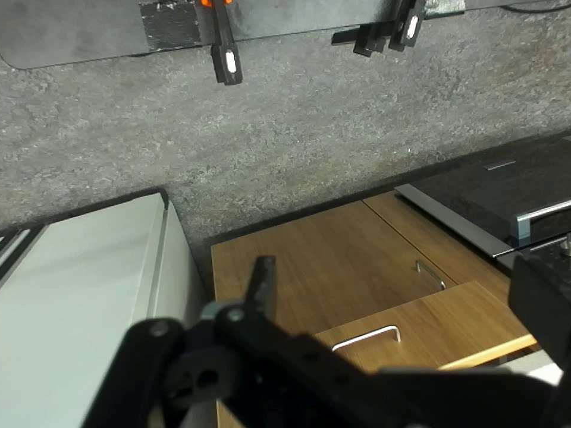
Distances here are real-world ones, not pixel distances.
Pixel (482,257) and pixel (517,298) are 0.76m apart.
As far as I can tell, pixel (256,230) is 1.38m from the camera.
Ranking the drawer at (434,329) and pixel (193,24) by depth, the farther comes out as the drawer at (434,329).
Looking at pixel (517,298) and pixel (276,99), what sits nearer the lens is pixel (517,298).
Of pixel (26,147) and pixel (380,343), the one farther from the camera is pixel (26,147).
The camera is separated from pixel (482,257) by 0.84m.
The vector from pixel (276,99) to pixel (380,343) has a length of 0.81m.
